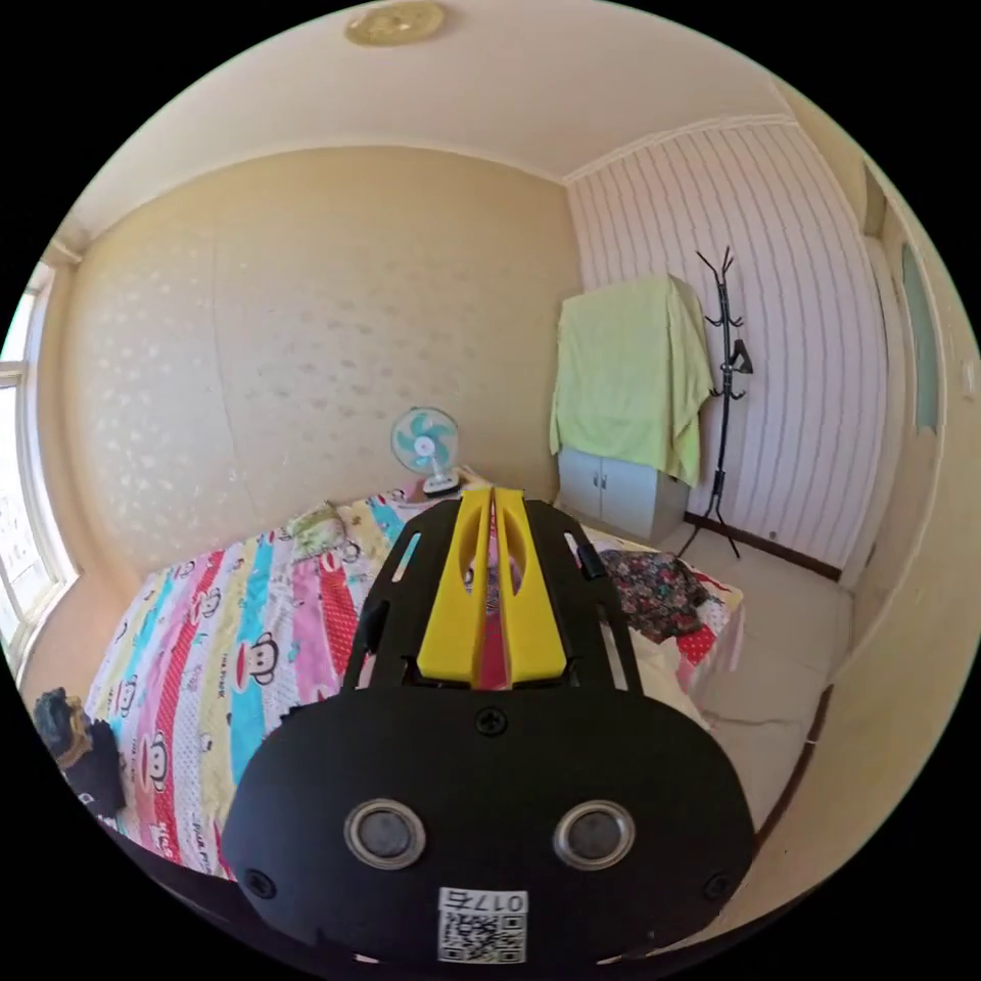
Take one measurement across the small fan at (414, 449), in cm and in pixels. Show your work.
True size: about 29.8 cm
Edges: (391, 449), (457, 449)
Size in pixels = 457 - 391 = 66 px
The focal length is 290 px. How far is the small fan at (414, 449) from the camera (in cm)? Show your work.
Distance from the camera = focal length * true size / size in pixels = 290 * 29.8 / 66 = 130.9 cm
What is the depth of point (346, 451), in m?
1.261
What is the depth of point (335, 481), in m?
1.265
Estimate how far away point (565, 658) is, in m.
0.061
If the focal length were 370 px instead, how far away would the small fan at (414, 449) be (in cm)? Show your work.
Distance from the camera = focal length * true size / size in pixels = 370 * 29.8 / 66 = 167.1 cm
